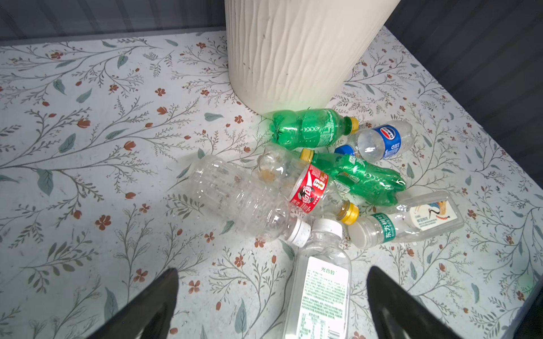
**Question:** If you read the image row by row starting at the bottom edge, which of the white-capped bottle @ (317, 311) or the green bottle @ (312, 128) comes up first?
**Answer:** the white-capped bottle

**Question:** Measuring the gap starting at the white-capped bottle @ (317, 311) and ending at the gripper, which direction would the ruler point, from the camera's view, right or left?
**Answer:** left

**Question:** If the gripper and the white-capped bottle @ (317, 311) were listed in the camera's left-to-right order, would the white-capped bottle @ (317, 311) come first?
**Answer:** no

